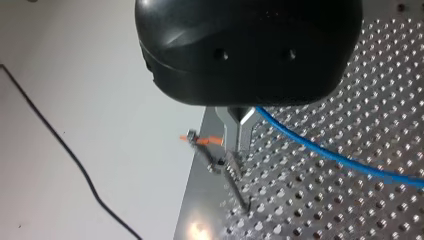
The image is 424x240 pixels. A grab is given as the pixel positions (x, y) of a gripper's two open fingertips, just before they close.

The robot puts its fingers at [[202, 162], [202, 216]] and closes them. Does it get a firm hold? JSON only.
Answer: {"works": false, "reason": "finger_hits_object"}

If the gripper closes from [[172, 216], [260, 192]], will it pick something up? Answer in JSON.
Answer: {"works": false, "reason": "misses"}

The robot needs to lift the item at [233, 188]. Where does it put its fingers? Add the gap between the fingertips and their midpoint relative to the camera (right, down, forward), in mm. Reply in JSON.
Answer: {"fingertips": [[177, 159], [241, 144]], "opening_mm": 51, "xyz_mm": [-5, 17, 232]}

